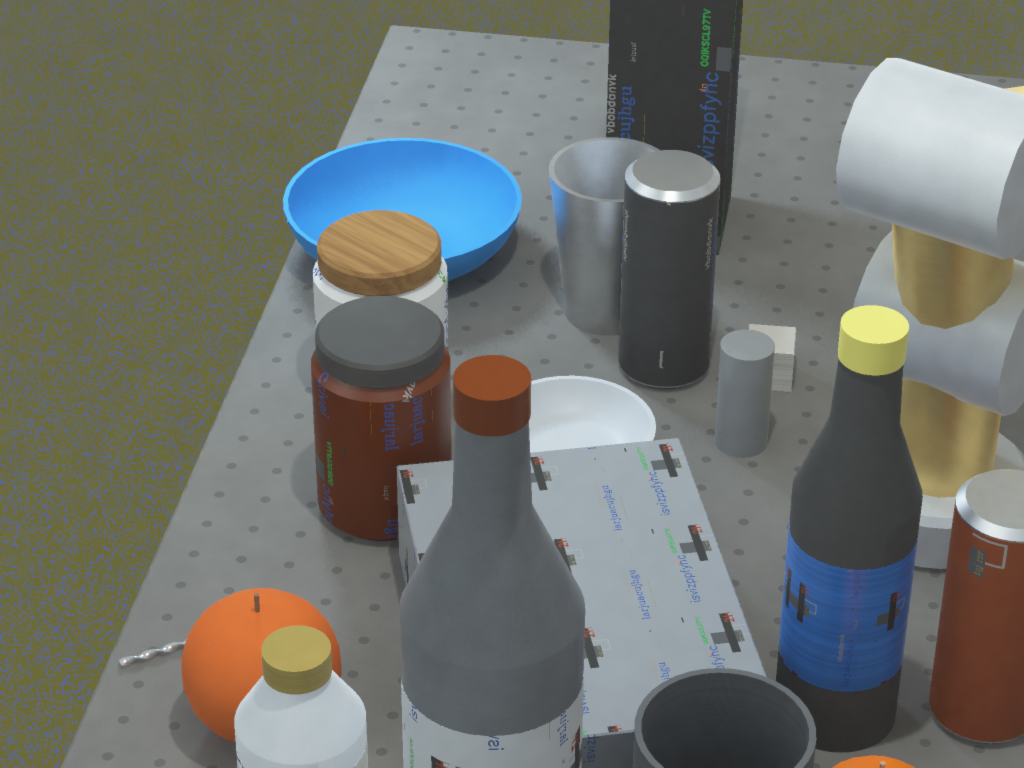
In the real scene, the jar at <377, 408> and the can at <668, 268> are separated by 21 cm, point to point.
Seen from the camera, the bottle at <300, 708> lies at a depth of 111 cm.
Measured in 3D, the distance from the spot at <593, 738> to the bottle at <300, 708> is 15 cm.
